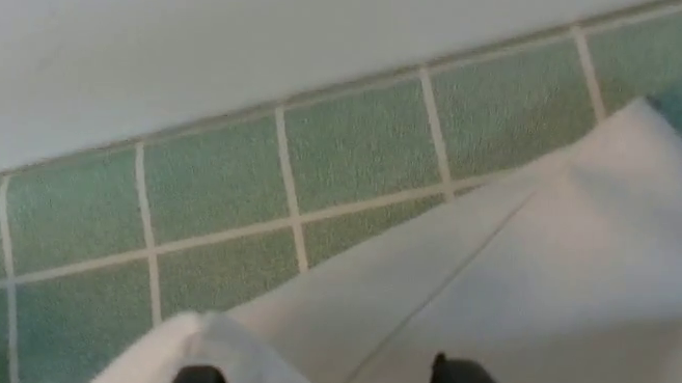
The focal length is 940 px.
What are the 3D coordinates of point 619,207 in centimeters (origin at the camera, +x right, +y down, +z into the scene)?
(9.1, 0.5, 31.7)

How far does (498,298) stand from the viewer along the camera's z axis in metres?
0.316

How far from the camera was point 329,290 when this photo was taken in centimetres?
33.1

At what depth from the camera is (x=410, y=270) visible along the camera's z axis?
32.8cm

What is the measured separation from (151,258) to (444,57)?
13.6 centimetres

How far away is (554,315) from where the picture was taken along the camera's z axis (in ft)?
1.020

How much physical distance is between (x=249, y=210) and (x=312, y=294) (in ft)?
0.148

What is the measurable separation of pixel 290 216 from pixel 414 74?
7.2cm

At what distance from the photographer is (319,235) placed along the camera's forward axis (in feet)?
1.138

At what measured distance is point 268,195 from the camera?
0.356 metres

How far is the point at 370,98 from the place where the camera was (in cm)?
36.0

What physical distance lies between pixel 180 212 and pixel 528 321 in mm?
137

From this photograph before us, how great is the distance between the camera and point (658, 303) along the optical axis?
30.6cm

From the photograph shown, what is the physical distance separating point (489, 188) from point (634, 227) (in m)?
0.052

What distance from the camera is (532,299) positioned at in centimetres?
31.3

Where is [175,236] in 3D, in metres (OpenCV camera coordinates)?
(-0.063, 0.017, 0.358)

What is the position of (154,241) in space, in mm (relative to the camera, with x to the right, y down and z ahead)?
(-72, 19, 359)

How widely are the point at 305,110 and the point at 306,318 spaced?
0.085m
